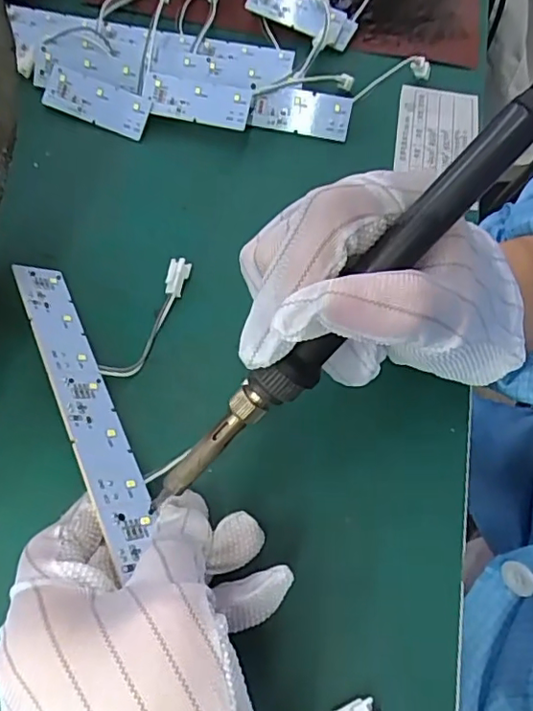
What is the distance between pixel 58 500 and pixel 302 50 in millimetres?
315

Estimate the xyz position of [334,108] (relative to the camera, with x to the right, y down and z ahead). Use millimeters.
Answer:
(41, -148, 340)

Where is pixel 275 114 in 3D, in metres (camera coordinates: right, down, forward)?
(0.006, -0.147, 0.345)

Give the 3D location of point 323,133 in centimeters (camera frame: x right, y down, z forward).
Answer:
(3.5, -13.5, 34.5)

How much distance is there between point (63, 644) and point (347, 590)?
0.382ft

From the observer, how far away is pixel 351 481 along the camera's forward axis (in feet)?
0.829

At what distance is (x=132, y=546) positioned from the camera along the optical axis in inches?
8.21

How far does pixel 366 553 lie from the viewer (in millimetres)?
238

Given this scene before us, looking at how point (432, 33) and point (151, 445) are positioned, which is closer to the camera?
point (151, 445)

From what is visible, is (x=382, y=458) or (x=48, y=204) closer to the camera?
(x=382, y=458)

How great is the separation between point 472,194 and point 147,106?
235 millimetres

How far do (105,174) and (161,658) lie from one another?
0.879ft

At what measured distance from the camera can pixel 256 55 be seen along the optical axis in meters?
0.361

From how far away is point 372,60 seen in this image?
389 mm

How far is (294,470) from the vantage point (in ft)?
0.821

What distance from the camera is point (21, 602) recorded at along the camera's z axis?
0.561 ft

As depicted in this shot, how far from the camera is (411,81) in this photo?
37.3 centimetres

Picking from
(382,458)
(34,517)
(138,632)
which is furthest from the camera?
(382,458)

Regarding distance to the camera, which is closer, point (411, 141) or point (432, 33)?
point (411, 141)

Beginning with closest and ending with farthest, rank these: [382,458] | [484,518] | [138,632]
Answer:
[138,632], [382,458], [484,518]

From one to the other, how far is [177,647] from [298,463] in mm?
111

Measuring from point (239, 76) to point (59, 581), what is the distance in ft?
0.975

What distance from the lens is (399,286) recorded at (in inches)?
6.63
